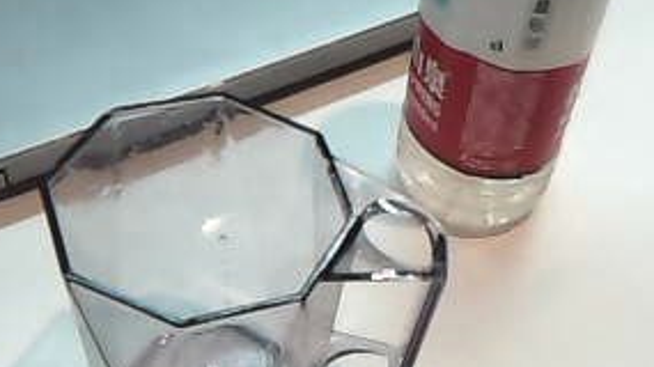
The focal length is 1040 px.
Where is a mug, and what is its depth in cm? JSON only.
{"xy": [228, 258], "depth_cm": 33.0}
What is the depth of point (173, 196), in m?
0.308
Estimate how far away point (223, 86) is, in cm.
41.7
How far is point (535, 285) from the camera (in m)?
0.407
